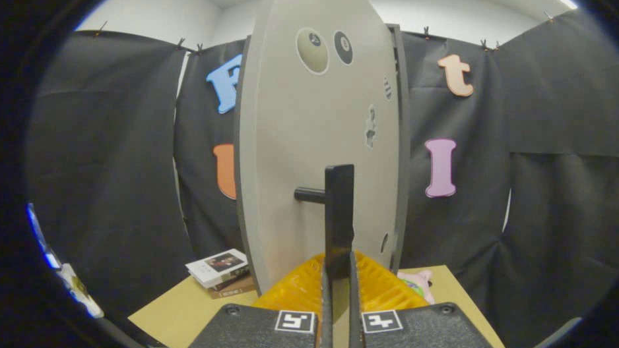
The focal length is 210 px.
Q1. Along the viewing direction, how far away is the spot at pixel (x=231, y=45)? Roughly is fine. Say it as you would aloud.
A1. nine hundred ninety-five millimetres

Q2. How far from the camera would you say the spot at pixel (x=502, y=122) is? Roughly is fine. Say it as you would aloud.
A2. seven hundred thirty-three millimetres

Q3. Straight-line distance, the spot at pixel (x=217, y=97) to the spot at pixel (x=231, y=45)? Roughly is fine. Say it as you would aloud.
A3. four hundred eight millimetres

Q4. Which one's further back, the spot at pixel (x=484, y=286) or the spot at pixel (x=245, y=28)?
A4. the spot at pixel (x=245, y=28)

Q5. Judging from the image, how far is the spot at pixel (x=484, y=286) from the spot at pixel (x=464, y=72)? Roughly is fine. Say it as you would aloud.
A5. one thousand five hundred eight millimetres

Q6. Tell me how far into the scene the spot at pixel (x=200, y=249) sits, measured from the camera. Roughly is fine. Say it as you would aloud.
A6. one thousand one hundred twenty millimetres

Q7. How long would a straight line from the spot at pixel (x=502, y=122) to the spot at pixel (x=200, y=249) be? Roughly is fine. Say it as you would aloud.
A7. one thousand nine hundred thirty-eight millimetres

